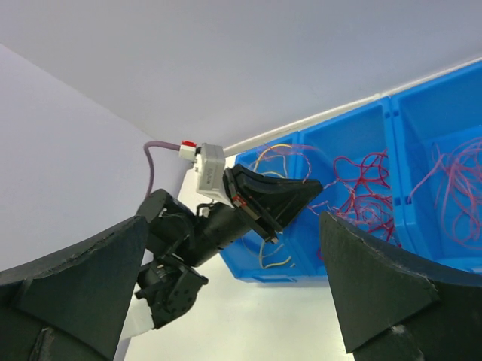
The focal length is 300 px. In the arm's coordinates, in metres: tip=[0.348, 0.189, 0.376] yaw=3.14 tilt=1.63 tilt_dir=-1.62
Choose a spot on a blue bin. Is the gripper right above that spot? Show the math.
Blue bin: pixel (439, 112)
Where the gripper would land: (442, 356)
Gap right in the image ≈ 0.140 m
Gap up in the image ≈ 0.270 m
Image right, in the arm's axes = (cos(yaw), sin(yaw)) = (cos(3.14), sin(3.14)) = (-1.000, 0.002)
Image up, in the arm's axes = (-sin(yaw), cos(yaw)) = (-0.002, -1.000)
Move = gap right × image right + gap up × image up = 0.140 × (-1.000, 0.002) + 0.270 × (-0.002, -1.000) = (-0.141, -0.270) m
Target = tip + move = (0.348, 0.189) + (-0.141, -0.270) = (0.207, -0.081) m
Length of the move = √((-0.141)² + (-0.270)²) = 0.305 m
Lined up (within 0.02 m)? 0.305 ≥ 0.02, so no
